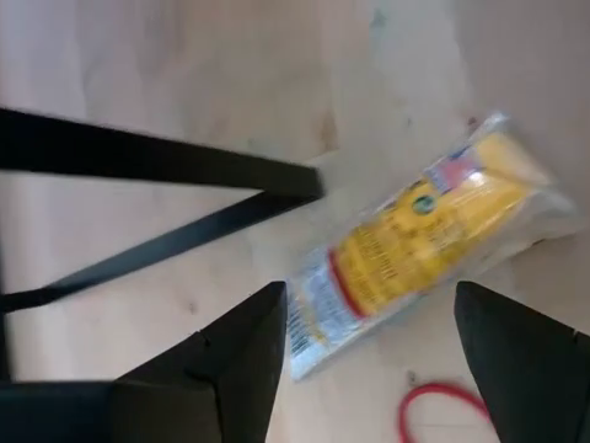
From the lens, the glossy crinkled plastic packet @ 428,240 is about 0.10 metres away.
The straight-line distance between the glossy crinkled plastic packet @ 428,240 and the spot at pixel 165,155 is 0.07 metres.
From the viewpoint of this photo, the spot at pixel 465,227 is 0.10 metres away.
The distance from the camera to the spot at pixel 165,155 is 0.10 metres.
